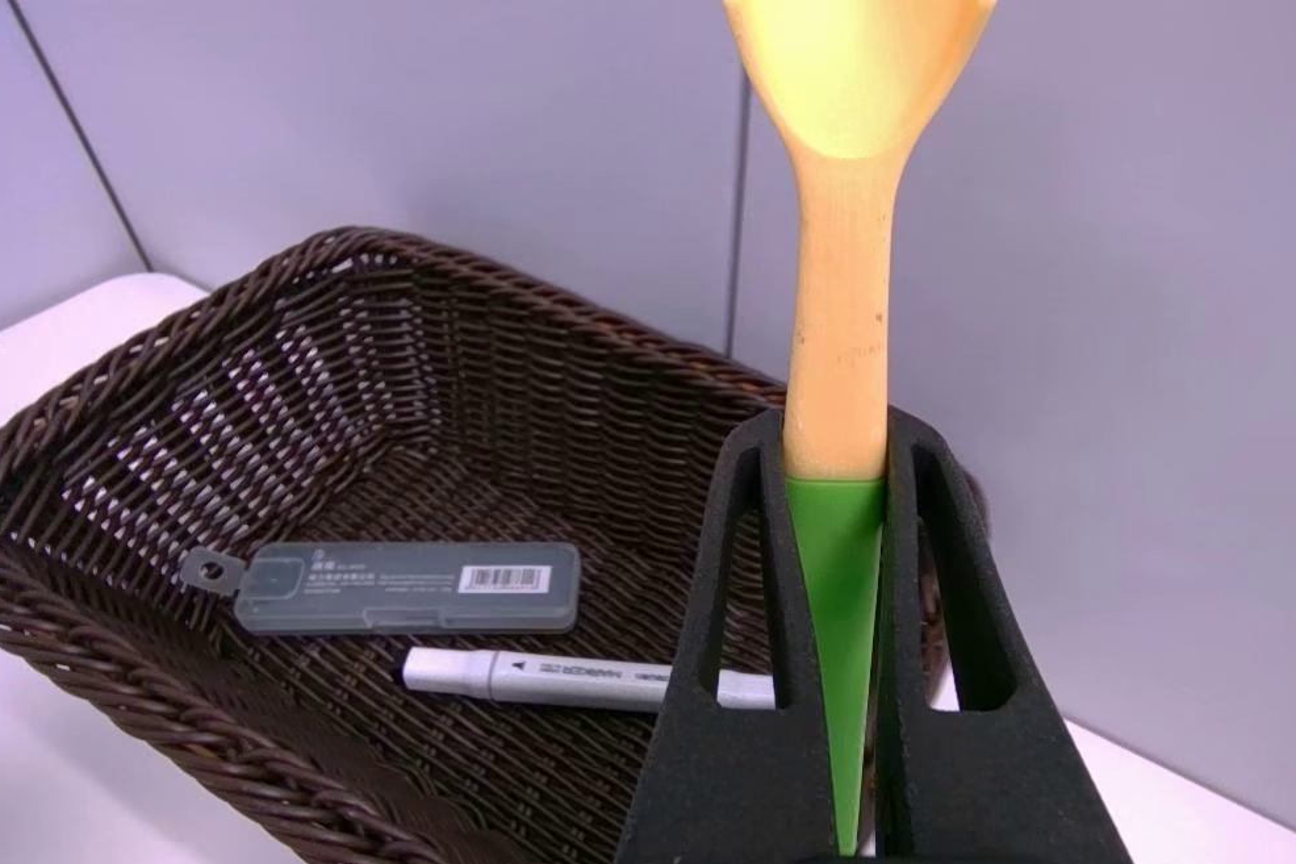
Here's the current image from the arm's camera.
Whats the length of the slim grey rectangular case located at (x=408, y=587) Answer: Approximately 14.3 centimetres.
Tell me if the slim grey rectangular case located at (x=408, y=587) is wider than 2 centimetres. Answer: Yes.
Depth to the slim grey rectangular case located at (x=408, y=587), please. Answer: Approximately 32.5 centimetres.
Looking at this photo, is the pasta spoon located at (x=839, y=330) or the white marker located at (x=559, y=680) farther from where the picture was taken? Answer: The white marker.
